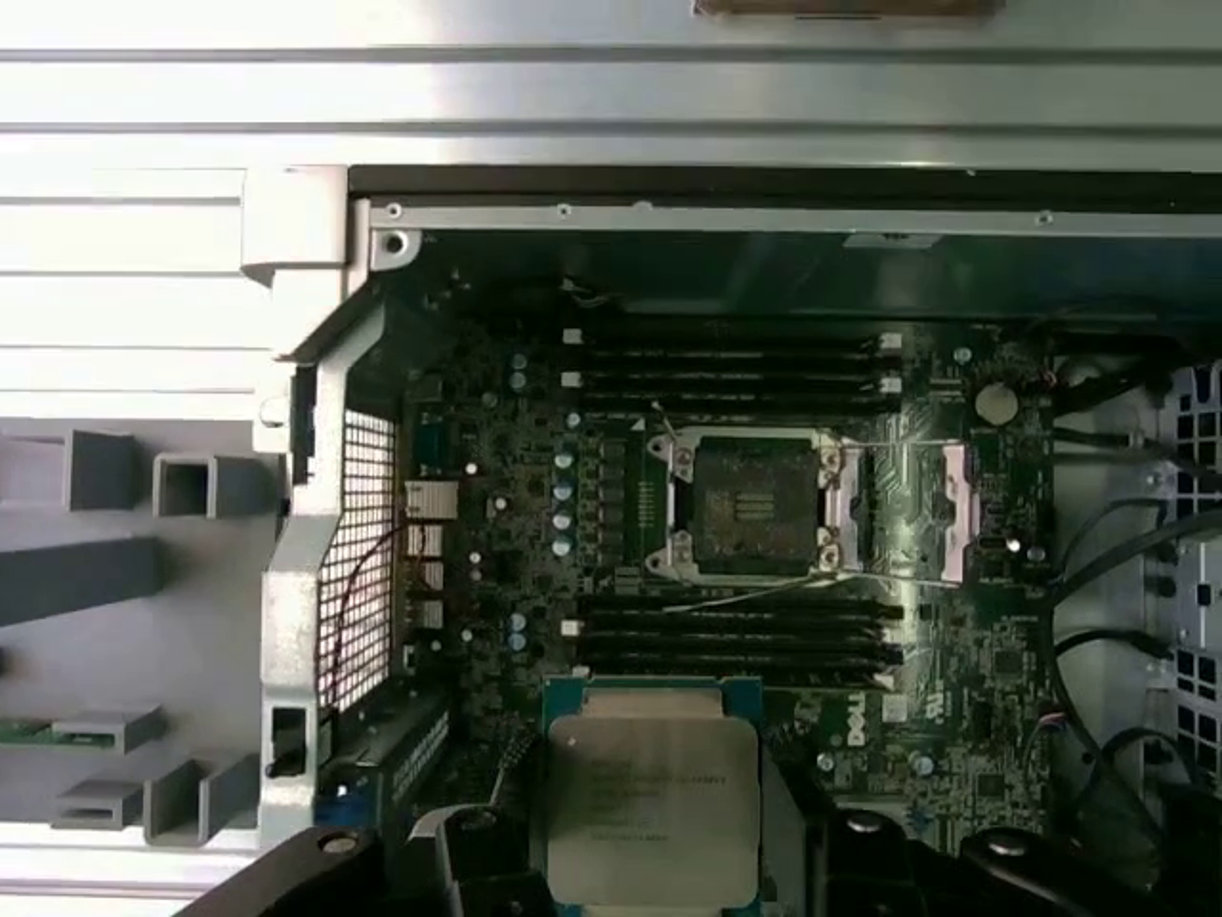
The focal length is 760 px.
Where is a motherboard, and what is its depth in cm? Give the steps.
Pixel: (804, 505)
Endpoints: (406, 557), (1039, 591)
Apparent size = sqrt((1039 - 406)**2 + (591 - 557)**2) = 634 px
True size ~ 29.9 cm
Distance = focal length * true size / apparent size = 760 * 29.9 / 634 = 35.8 cm
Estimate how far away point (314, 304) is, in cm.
22.2
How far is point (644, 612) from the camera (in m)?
0.36
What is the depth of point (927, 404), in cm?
36.4
